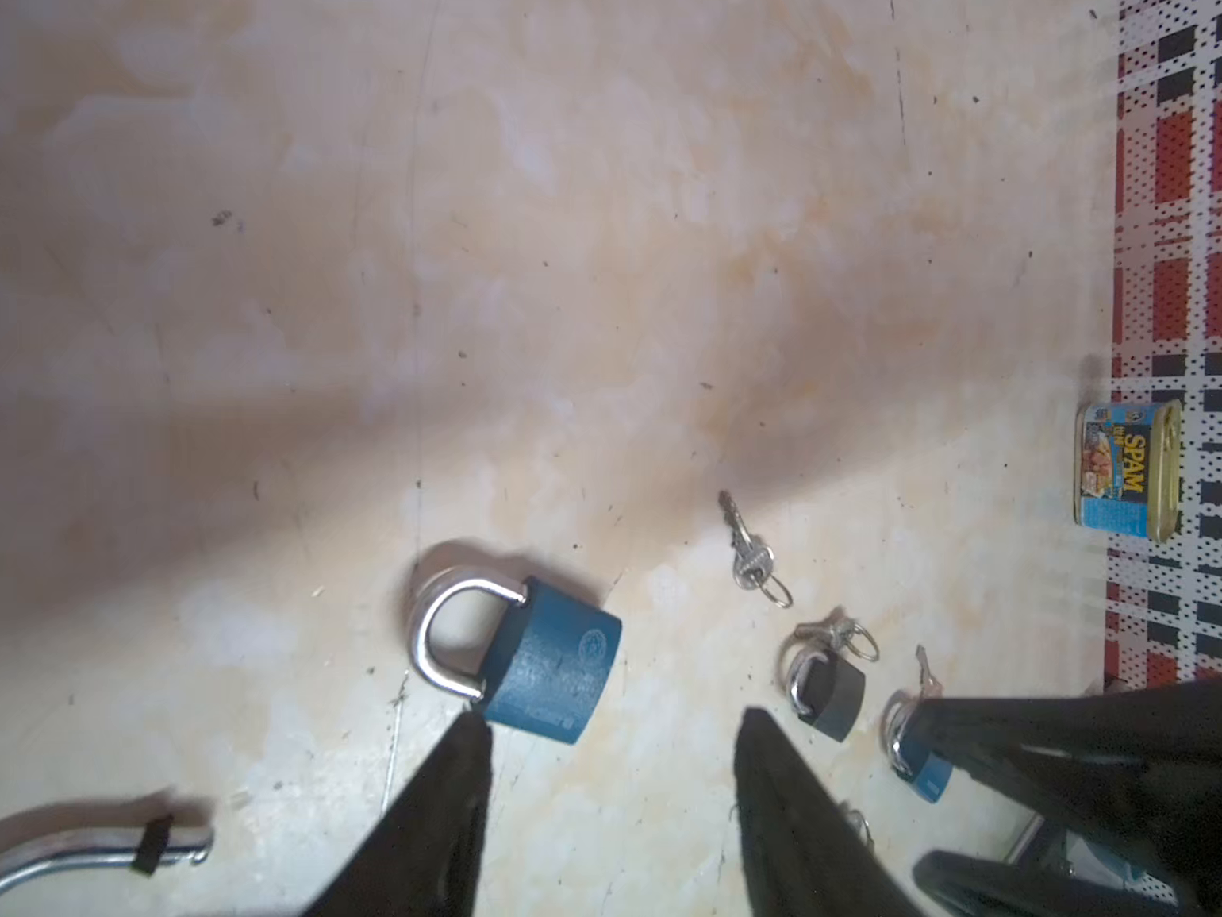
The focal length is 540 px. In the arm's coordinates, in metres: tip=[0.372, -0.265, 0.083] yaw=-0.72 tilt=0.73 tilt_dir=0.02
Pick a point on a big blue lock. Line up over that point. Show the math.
Big blue lock: at (546, 667)
Going straight down, the gripper lands at: (467, 630)
Gap right in the picture ≈ 0.018 m
Gap up in the picture ≈ -0.010 m
Picture right, in the arm's axes = (cos(yaw), sin(yaw)) = (cos(-0.72), sin(-0.72)) = (0.752, -0.659)
Picture up, in the arm's axes = (-sin(yaw), cos(yaw)) = (0.659, 0.752)
Move = gap right × picture right + gap up × picture up = 0.018 × (0.752, -0.659) + (-0.010) × (0.659, 0.752) = (0.007, -0.019) m
New position = tip + move = (0.372, -0.265) + (0.007, -0.019) = (0.379, -0.284) m
Length of the move = √(0.007² + (-0.019)²) = 0.02025 m
Lined up before moving (within 0.02 m)? 0.02025 ≥ 0.02, so no
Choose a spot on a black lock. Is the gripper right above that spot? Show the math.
Black lock: at (826, 683)
Going straight down, the gripper lands at: (467, 630)
Gap right in the picture ≈ 0.162 m
Gap up in the picture ≈ -0.051 m
Picture right, in the arm's axes = (cos(yaw), sin(yaw)) = (cos(-0.72), sin(-0.72)) = (0.752, -0.659)
Picture up, in the arm's axes = (-sin(yaw), cos(yaw)) = (0.659, 0.752)
Move = gap right × picture right + gap up × picture up = 0.162 × (0.752, -0.659) + (-0.051) × (0.659, 0.752) = (0.088, -0.145) m
New position = tip + move = (0.372, -0.265) + (0.088, -0.145) = (0.460, -0.410) m
Length of the move = √(0.088² + (-0.145)²) = 0.170 m
Lined up (within 0.02 m)? 0.170 ≥ 0.02, so no
